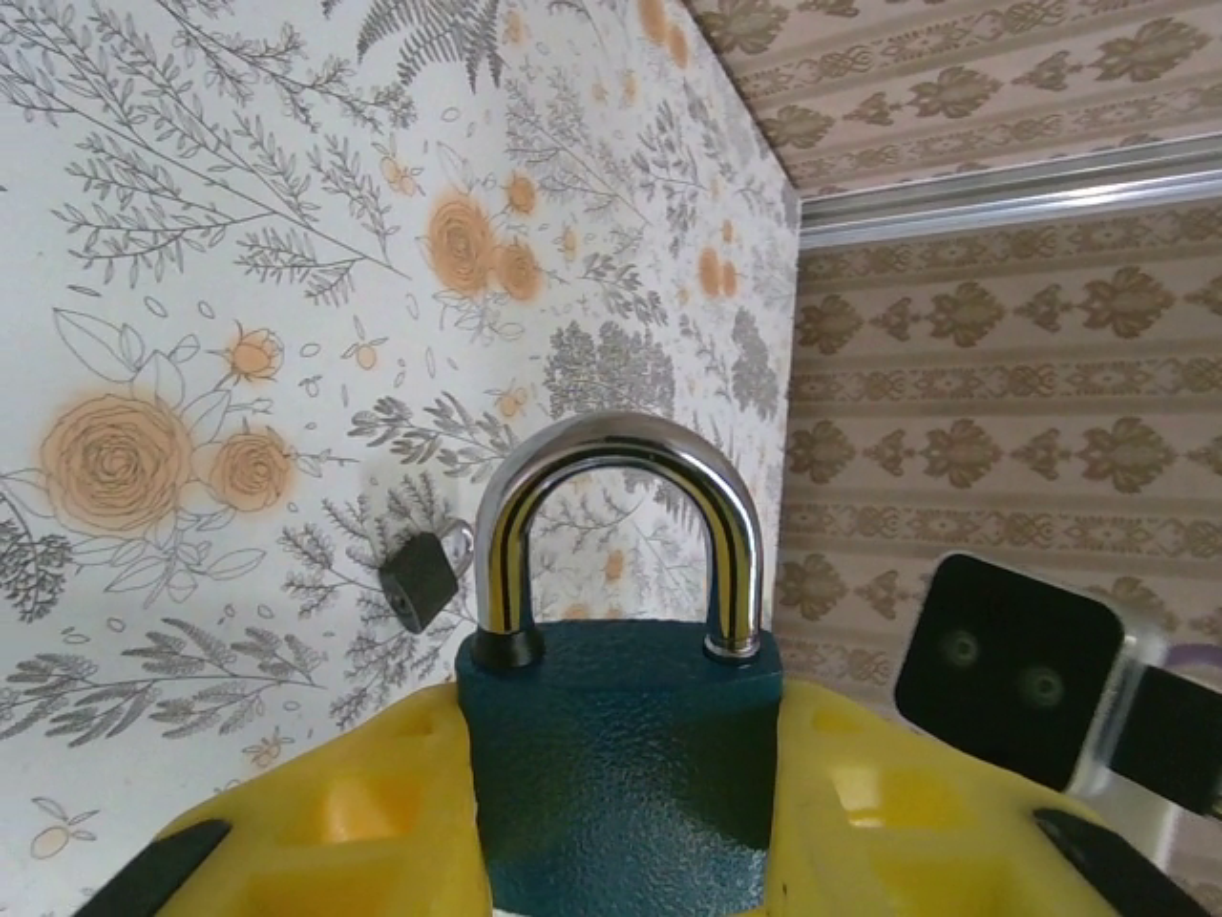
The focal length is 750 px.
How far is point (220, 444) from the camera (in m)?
0.24
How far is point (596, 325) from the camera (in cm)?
43.7
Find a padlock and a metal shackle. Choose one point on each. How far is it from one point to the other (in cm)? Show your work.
Padlock: at (625, 746), depth: about 8.1 cm
Metal shackle: at (608, 438), depth: about 7.8 cm
Gap in the image plane: about 3.3 cm
Depth gap = 8.1 - 7.8 = 0.3 cm
Total distance = sqrt(gap in the image plane^2 + depth gap^2) = sqrt(3.3^2 + 0.3^2) = 3.3 cm
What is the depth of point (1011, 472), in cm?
69.2
